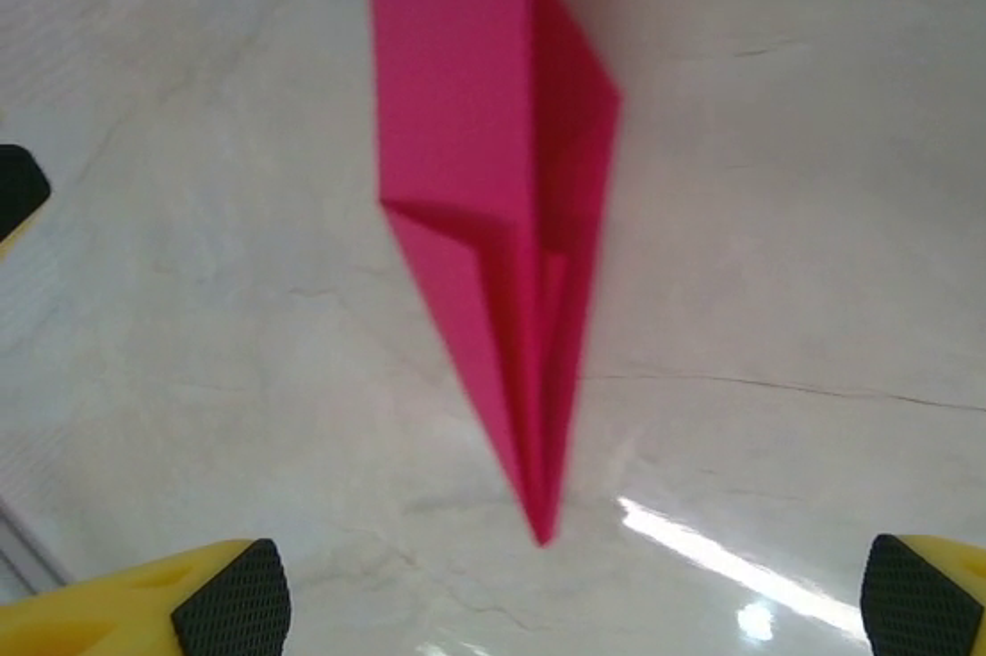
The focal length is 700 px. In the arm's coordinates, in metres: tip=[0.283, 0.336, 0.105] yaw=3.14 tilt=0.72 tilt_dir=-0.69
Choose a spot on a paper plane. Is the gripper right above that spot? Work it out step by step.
Paper plane: at (496, 100)
Where the gripper would land: (790, 441)
Gap right in the image ≈ -0.065 m
Gap up in the image ≈ 0.087 m
Image right, in the arm's axes = (cos(yaw), sin(yaw)) = (cos(3.14), sin(3.14)) = (-1.000, 0.002)
Image up, in the arm's axes = (-sin(yaw), cos(yaw)) = (-0.002, -1.000)
Move = gap right × image right + gap up × image up = -0.065 × (-1.000, 0.002) + 0.087 × (-0.002, -1.000) = (0.065, -0.087) m
New position = tip + move = (0.283, 0.336) + (0.065, -0.087) = (0.348, 0.249) m
Length of the move = √(0.065² + (-0.087)²) = 0.109 m
Lined up (within 0.02 m)? 0.109 ≥ 0.02, so no
